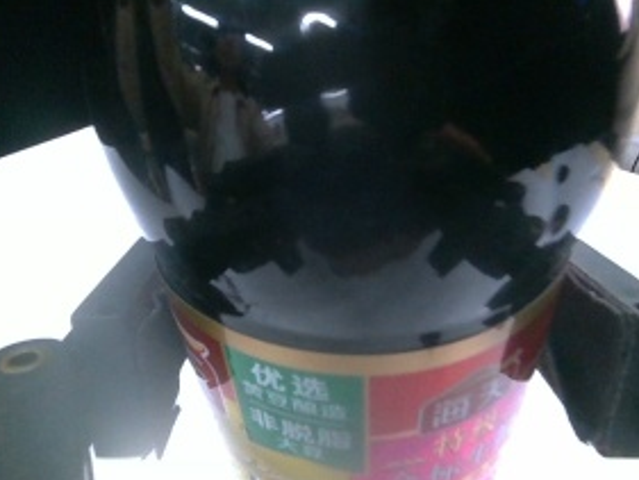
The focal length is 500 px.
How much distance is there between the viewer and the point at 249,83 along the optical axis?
4.0 cm

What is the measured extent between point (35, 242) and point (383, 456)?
30.1 centimetres

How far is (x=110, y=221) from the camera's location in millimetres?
314

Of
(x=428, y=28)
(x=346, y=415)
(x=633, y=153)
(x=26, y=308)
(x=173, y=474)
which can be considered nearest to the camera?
(x=428, y=28)

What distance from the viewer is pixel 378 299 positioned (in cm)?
5.0

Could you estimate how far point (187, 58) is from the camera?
4.1 centimetres

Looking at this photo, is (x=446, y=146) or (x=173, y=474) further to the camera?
(x=173, y=474)

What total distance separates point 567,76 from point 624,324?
0.045 metres

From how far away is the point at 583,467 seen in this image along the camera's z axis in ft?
0.564

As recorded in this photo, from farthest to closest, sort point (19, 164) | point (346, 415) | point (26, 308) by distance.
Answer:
point (19, 164)
point (26, 308)
point (346, 415)

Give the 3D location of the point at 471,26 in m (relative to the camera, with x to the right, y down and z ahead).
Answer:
(0.012, -0.016, 0.038)

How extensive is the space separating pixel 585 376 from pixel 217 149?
0.070m

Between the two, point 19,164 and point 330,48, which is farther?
point 19,164

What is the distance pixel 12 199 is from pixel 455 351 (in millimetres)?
379

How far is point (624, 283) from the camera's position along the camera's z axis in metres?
0.077

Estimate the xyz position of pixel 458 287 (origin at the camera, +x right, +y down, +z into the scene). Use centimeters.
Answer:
(1.4, 0.5, 5.1)

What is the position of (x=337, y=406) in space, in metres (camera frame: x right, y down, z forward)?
(0.002, 0.020, 0.062)

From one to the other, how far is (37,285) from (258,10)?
0.915ft

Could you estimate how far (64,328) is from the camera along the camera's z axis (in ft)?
0.784

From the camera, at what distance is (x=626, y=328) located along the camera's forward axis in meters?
0.071

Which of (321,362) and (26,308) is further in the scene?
(26,308)

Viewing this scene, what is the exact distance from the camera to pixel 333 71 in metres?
0.039

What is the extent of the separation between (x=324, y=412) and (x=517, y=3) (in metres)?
0.049
